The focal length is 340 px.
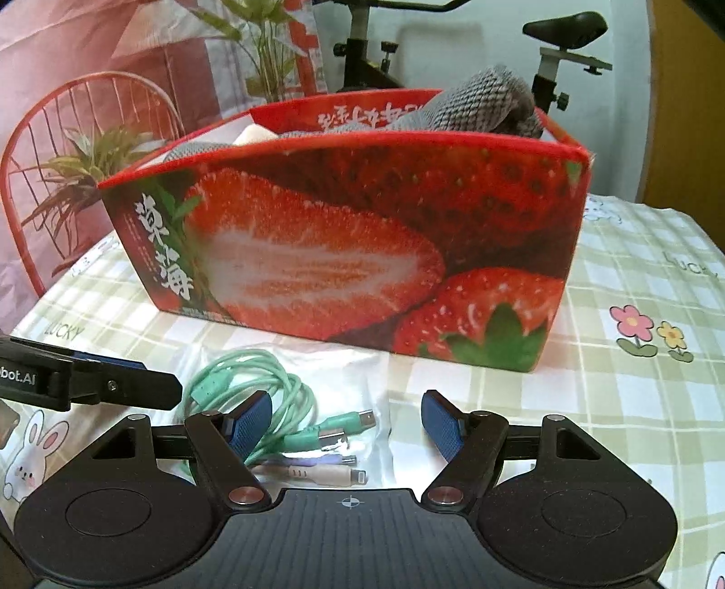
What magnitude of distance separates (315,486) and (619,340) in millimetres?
216

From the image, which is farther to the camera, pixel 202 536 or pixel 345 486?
pixel 345 486

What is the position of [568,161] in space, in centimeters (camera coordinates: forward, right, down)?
(9.6, 8.2, -5.8)

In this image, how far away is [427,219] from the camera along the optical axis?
0.136m

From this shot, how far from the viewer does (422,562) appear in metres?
0.040

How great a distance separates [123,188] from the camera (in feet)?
0.604

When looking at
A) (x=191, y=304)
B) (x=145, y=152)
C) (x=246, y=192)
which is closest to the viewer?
(x=246, y=192)

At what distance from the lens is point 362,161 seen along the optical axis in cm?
12.8

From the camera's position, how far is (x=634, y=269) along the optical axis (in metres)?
0.228

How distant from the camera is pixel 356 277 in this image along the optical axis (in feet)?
0.563

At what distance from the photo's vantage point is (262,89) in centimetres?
70.7

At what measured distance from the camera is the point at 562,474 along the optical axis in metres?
0.054

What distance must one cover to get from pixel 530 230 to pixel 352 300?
9.9cm

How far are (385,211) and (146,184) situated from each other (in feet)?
0.502

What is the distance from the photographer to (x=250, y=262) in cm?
19.0

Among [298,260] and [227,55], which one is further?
[227,55]

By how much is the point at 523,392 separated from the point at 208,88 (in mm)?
813

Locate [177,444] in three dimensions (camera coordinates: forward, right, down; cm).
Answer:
(8.2, -4.8, 3.6)

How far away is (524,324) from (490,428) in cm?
9.3

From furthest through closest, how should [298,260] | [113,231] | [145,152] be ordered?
[145,152] → [113,231] → [298,260]

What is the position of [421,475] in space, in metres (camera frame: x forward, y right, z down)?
(0.146, 0.035, 0.075)

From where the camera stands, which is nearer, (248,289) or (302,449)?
(302,449)

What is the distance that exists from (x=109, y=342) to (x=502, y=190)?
1.064 ft
